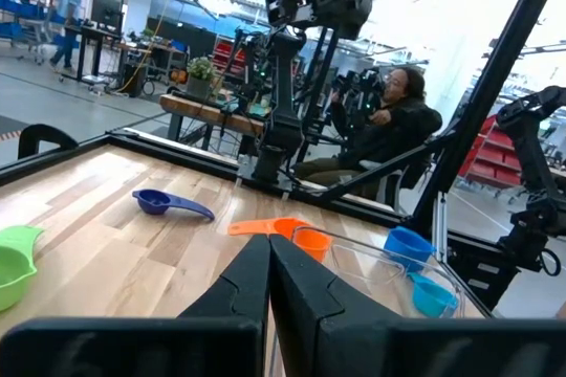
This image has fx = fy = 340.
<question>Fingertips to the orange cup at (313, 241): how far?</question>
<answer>382 mm from the fingertips.</answer>
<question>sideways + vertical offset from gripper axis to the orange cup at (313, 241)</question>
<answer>The gripper should go 92 mm right and 173 mm down.</answer>
